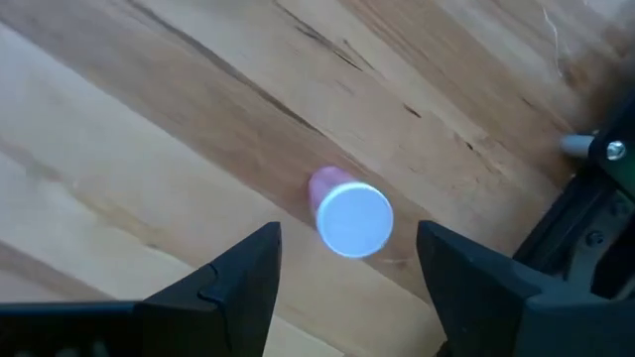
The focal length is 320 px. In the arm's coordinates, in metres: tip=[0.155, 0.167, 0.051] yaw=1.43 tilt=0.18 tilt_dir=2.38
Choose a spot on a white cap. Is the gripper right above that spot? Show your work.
White cap: at (349, 217)
Where the gripper would land: (354, 230)
Error right in the image ≈ -0.002 m
Error up in the image ≈ 0.005 m
Image right, in the arm's axes = (cos(yaw), sin(yaw)) = (cos(1.43), sin(1.43)) = (0.140, 0.990)
Image up, in the arm's axes = (-sin(yaw), cos(yaw)) = (-0.990, 0.140)
Move = error right × image right + error up × image up = -0.002 × (0.140, 0.990) + 0.005 × (-0.990, 0.140) = (-0.005, -0.001) m
Target = tip + move = (0.155, 0.167) + (-0.005, -0.001) = (0.150, 0.166) m
Distance to move = √((-0.005)² + (-0.001)²) = 0.005 m
Lined up (within 0.02 m)? 0.005 < 0.02, so yes
